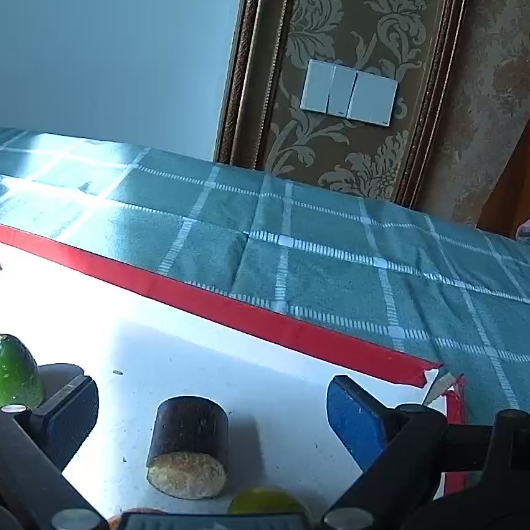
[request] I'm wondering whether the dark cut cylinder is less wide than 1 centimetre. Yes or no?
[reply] No
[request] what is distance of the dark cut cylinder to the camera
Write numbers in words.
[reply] Eighteen centimetres
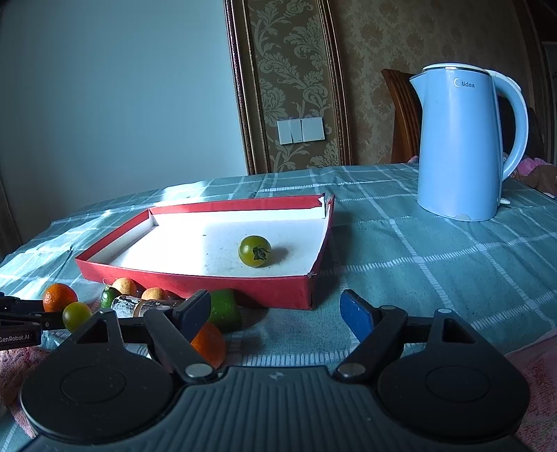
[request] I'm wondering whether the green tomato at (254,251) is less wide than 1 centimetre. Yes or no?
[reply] No
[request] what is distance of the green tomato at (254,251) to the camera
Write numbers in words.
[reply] Twenty-six centimetres
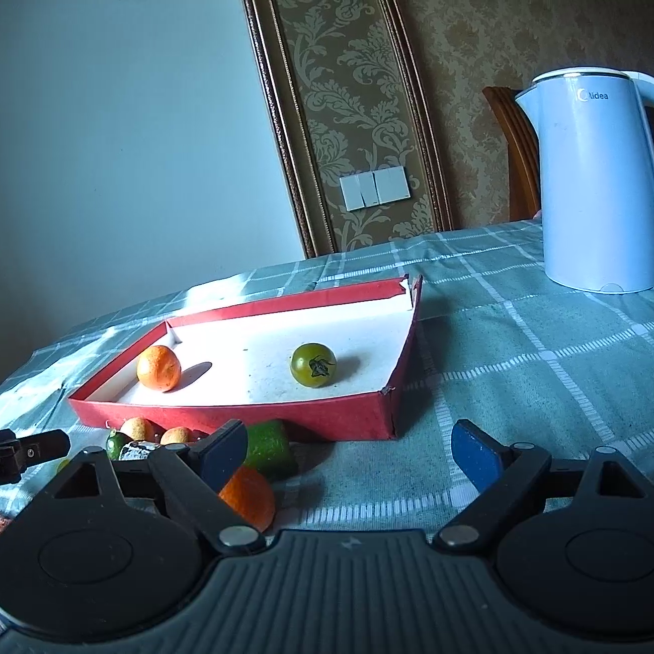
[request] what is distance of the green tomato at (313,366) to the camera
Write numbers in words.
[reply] Twenty-seven centimetres
